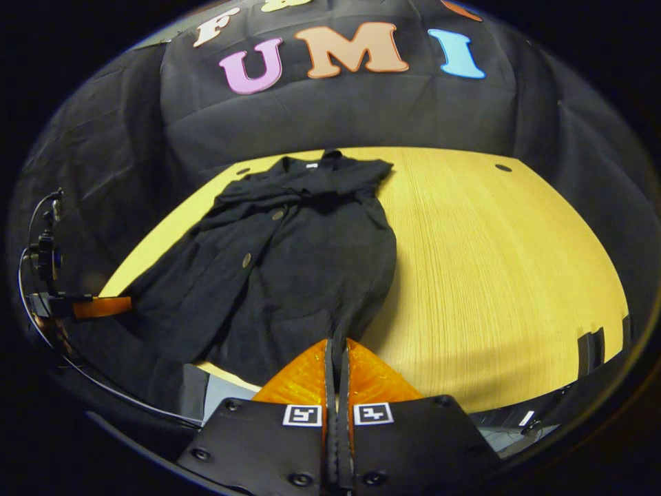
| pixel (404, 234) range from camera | 32 centimetres. |
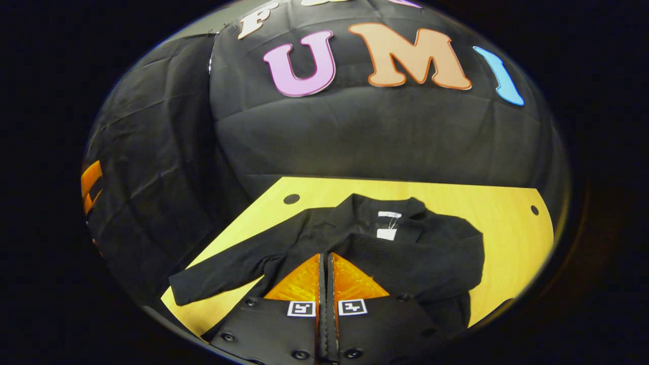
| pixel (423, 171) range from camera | 49 centimetres. |
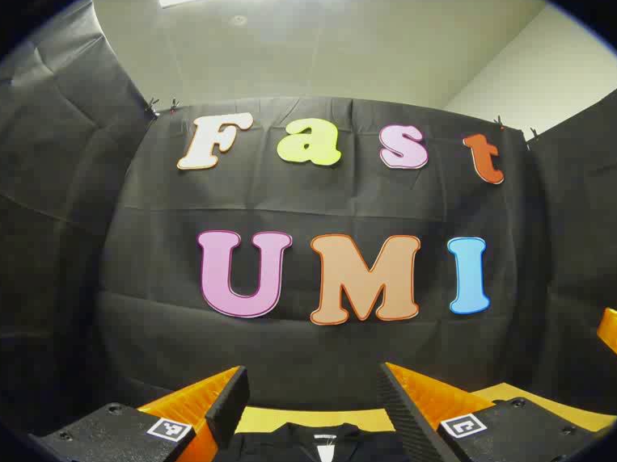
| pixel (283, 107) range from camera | 100 centimetres. |
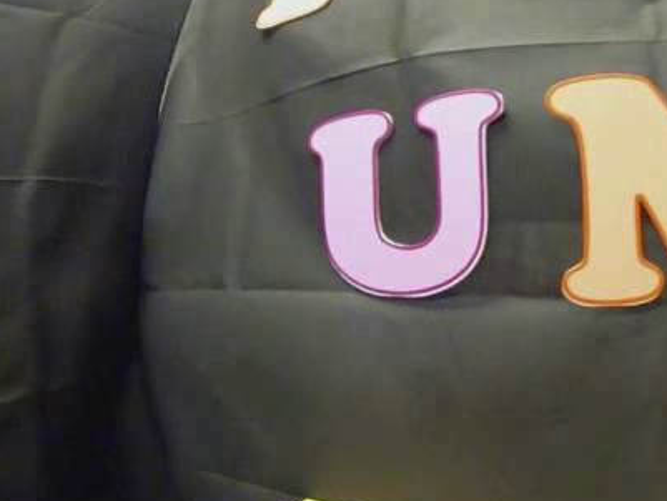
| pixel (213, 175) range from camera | 102 centimetres. |
